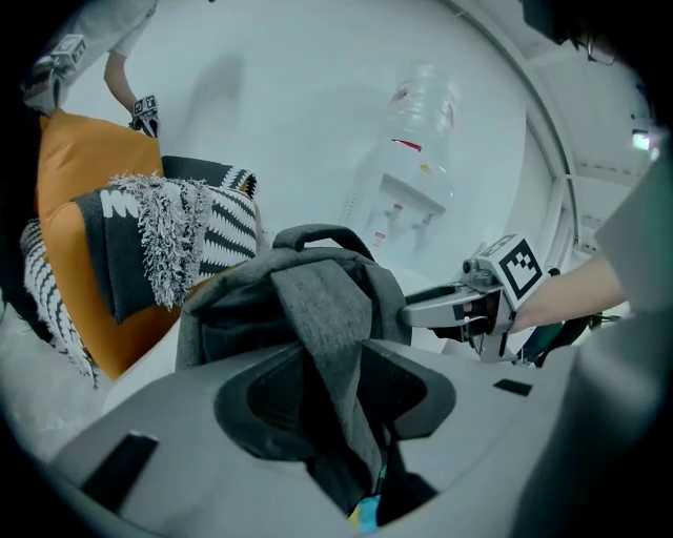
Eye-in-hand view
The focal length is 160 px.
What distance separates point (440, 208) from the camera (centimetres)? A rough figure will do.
44 centimetres
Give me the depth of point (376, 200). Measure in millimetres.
412 millimetres
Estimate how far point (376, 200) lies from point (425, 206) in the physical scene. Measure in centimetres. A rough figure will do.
16 centimetres
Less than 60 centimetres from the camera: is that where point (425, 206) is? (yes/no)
Yes
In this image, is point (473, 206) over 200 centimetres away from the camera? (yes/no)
No
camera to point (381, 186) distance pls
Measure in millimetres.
396 millimetres
